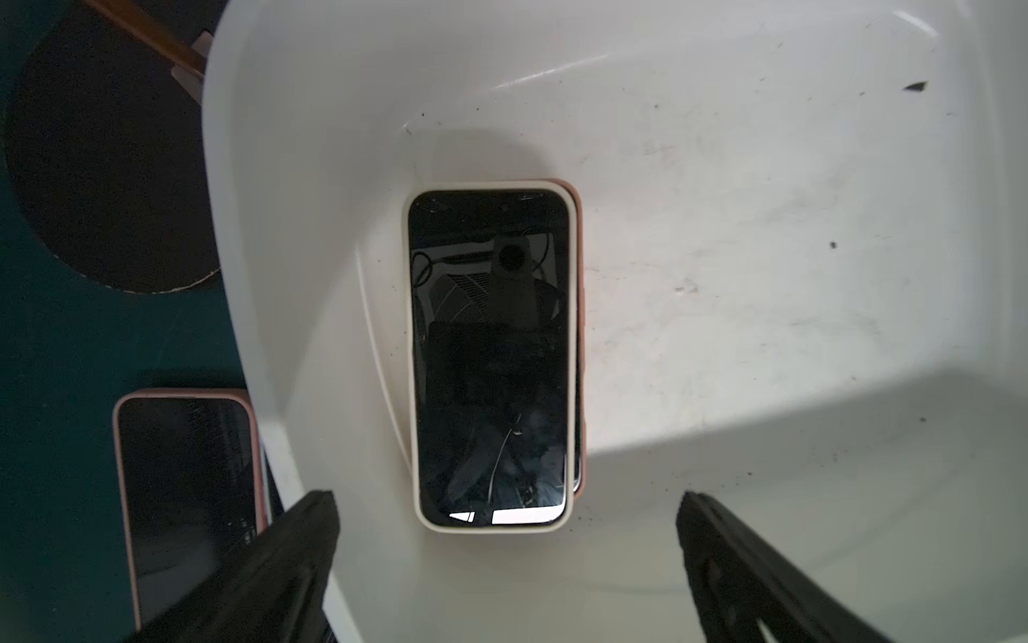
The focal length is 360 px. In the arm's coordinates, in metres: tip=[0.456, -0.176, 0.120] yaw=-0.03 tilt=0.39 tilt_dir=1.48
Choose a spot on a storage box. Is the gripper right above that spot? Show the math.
Storage box: at (723, 251)
Going straight down, the gripper lands at: (504, 418)
Gap right in the picture ~ 0.118 m
Gap up in the picture ~ 0.073 m
Picture right, in the arm's axes = (cos(yaw), sin(yaw)) = (cos(-0.03), sin(-0.03)) = (1.000, -0.030)
Picture up, in the arm's axes = (-sin(yaw), cos(yaw)) = (0.030, 1.000)
Move = gap right * picture right + gap up * picture up = 0.118 * (1.000, -0.030) + 0.073 * (0.030, 1.000) = (0.120, 0.069) m
New position = tip + move = (0.456, -0.176) + (0.120, 0.069) = (0.576, -0.107) m
Length of the move = sqrt(0.120**2 + 0.069**2) = 0.138 m
Lined up (within 0.02 m)? 0.138 >= 0.02, so no
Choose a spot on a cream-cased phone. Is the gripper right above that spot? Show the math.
Cream-cased phone: at (489, 357)
Going straight down, the gripper lands at: (504, 418)
Gap right in the picture ~ -0.007 m
Gap up in the picture ~ 0.027 m
Picture right, in the arm's axes = (cos(yaw), sin(yaw)) = (cos(-0.03), sin(-0.03)) = (1.000, -0.030)
Picture up, in the arm's axes = (-sin(yaw), cos(yaw)) = (0.030, 1.000)
Move = gap right * picture right + gap up * picture up = -0.007 * (1.000, -0.030) + 0.027 * (0.030, 1.000) = (-0.006, 0.027) m
New position = tip + move = (0.456, -0.176) + (-0.006, 0.027) = (0.450, -0.149) m
Length of the move = sqrt((-0.006)**2 + 0.027**2) = 0.028 m
Lined up (within 0.02 m)? 0.028 >= 0.02, so no
